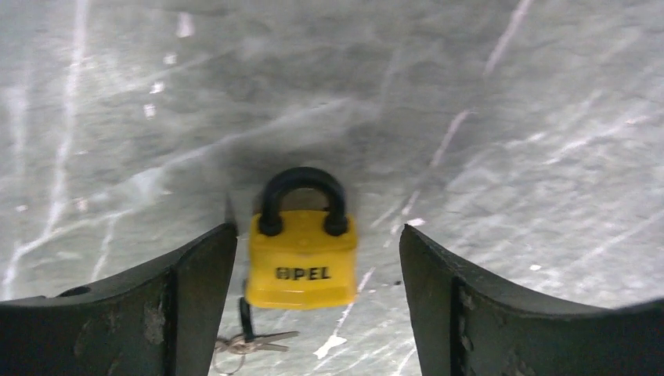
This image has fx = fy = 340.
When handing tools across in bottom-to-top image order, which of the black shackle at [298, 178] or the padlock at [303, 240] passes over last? the black shackle
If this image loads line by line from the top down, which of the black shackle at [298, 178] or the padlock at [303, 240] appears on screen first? the black shackle
